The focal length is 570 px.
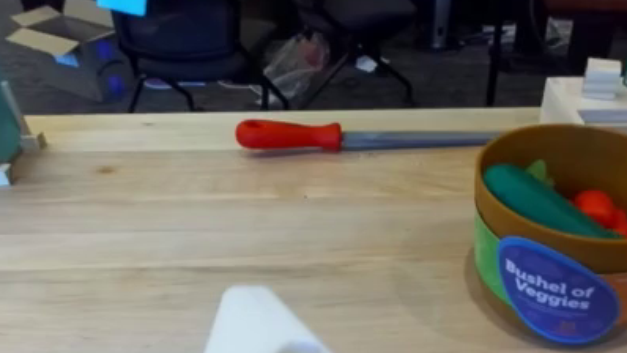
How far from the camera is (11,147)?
2.000 ft

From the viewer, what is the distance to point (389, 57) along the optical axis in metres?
3.22

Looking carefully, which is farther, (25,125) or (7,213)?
(25,125)

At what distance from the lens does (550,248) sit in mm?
311

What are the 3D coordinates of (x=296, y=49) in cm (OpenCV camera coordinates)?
(-7.6, -63.1, 294.2)

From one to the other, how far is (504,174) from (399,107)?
7.641 feet

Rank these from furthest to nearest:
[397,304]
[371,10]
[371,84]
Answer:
[371,84], [371,10], [397,304]

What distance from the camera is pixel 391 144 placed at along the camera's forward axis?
1.926ft

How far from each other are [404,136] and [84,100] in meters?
2.77

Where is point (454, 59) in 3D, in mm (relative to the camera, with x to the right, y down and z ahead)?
(786, -650, 3172)

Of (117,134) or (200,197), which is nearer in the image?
(200,197)

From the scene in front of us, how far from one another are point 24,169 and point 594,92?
1.861ft

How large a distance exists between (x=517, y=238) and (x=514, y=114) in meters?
0.35

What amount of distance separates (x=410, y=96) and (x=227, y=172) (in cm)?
223.6

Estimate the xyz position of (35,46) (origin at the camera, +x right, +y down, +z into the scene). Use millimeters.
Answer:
(-1305, -609, 2906)

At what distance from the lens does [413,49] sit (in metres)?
3.32

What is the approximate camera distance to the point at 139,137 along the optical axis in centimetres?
64.8

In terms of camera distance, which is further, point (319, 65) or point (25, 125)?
point (319, 65)

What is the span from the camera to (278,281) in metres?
0.43

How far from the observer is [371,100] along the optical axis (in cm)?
270.9

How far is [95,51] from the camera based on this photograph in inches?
114.44

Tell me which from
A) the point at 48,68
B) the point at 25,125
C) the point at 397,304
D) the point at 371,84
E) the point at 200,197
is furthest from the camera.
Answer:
the point at 48,68

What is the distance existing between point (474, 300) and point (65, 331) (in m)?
0.29
